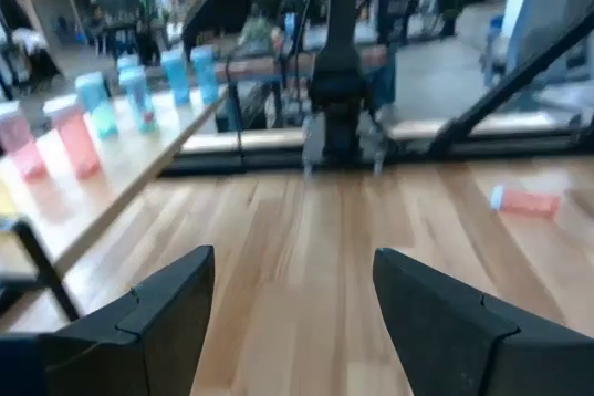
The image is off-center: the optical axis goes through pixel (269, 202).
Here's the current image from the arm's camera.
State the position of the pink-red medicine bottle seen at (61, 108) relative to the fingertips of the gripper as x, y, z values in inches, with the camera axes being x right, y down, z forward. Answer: (-6.8, -3.6, 6.6)
